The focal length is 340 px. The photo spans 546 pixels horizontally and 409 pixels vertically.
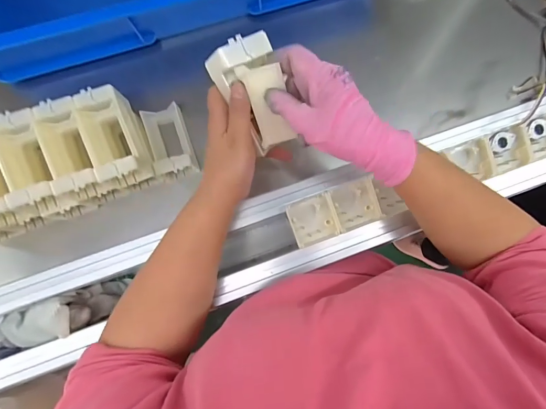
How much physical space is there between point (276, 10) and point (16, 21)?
1.397ft

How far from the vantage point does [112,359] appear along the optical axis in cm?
29.1

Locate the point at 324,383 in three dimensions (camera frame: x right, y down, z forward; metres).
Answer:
(0.034, 0.113, 0.209)

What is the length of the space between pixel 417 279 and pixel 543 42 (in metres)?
0.558

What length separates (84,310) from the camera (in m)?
0.414

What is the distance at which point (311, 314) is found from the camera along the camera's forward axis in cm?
26.4

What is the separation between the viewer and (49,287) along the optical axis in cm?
40.2

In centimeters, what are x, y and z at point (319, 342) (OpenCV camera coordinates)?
(3.4, 9.7, 23.5)

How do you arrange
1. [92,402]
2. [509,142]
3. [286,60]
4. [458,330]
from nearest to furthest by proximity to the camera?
1. [458,330]
2. [92,402]
3. [286,60]
4. [509,142]

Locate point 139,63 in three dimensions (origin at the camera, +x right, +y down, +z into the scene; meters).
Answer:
(-0.215, -0.232, 0.613)

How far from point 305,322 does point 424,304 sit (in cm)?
8.9

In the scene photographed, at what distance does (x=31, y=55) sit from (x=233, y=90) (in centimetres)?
36.1

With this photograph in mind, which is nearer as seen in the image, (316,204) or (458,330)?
(458,330)

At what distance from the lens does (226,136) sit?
0.321 metres

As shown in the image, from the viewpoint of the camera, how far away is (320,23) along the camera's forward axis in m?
0.626

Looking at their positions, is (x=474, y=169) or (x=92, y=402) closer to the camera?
(x=92, y=402)

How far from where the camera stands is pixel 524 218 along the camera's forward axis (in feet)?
0.986

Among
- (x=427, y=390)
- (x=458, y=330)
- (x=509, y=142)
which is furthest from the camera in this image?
(x=509, y=142)

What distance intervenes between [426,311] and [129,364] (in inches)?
9.27

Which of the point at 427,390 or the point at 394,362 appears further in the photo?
the point at 394,362

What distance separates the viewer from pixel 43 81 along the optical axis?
0.569 meters

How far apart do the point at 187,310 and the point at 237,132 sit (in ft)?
0.554

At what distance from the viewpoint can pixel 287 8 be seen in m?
0.575
